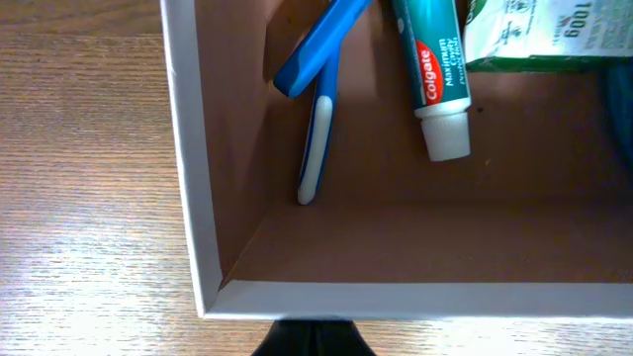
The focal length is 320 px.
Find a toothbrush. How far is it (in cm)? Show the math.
Position in the image: (330, 29)
Endpoints: (308, 33), (332, 50)
Size in pixels = √((332 − 308)² + (50 − 33)²) = 29 px
Actual size ≈ 1.1 cm
Distance from the camera = focal length × actual size ÷ size in pixels = 320 × 1.1 ÷ 29 = 12.1 cm
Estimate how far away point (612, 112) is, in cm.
13.7
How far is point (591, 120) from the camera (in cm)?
14.2
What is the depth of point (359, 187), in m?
0.153
